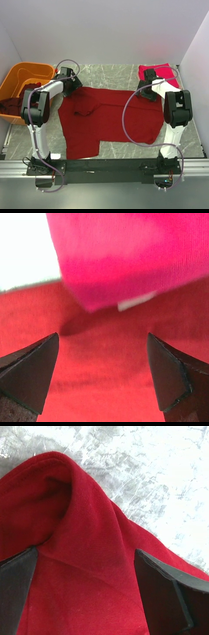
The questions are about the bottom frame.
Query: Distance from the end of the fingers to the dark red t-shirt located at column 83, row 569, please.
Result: 23mm.
